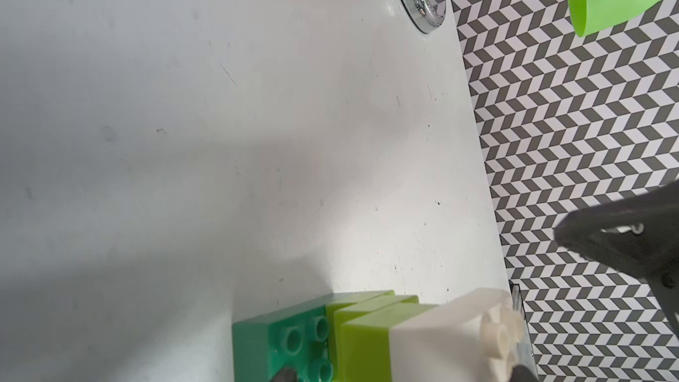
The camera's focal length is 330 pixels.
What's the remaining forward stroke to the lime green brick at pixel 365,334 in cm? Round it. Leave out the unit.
2
